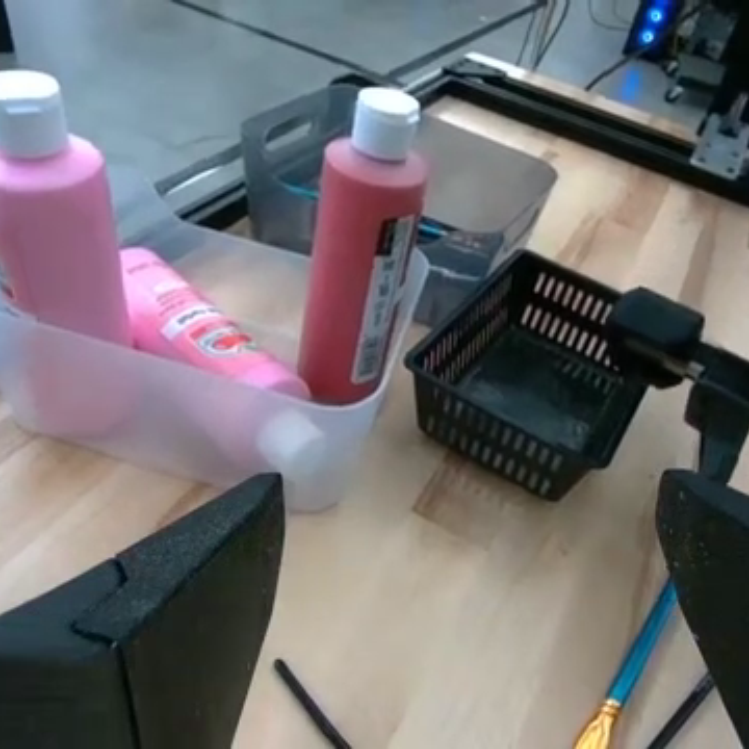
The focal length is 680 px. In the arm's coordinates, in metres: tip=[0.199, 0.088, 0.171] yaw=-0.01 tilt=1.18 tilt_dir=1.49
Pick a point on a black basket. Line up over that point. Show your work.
Black basket: at (527, 402)
Going straight down, the gripper lands: below the picture
Offset right in the picture ~ 0.090 m
Offset up in the picture ~ 0.222 m
Picture right, in the arm's axes = (cos(yaw), sin(yaw)) = (cos(-0.01), sin(-0.01)) = (1.000, -0.010)
Picture up, in the arm's axes = (-sin(yaw), cos(yaw)) = (0.010, 1.000)
Move = offset right * picture right + offset up * picture up = 0.090 * (1.000, -0.010) + 0.222 * (0.010, 1.000) = (0.092, 0.221) m
Target = tip + move = (0.199, 0.088) + (0.092, 0.221) = (0.291, 0.309) m
Distance to move = sqrt(0.092**2 + 0.221**2) = 0.239 m
Lined up to begin with (within 0.02 m)? 0.239 >= 0.02, so no
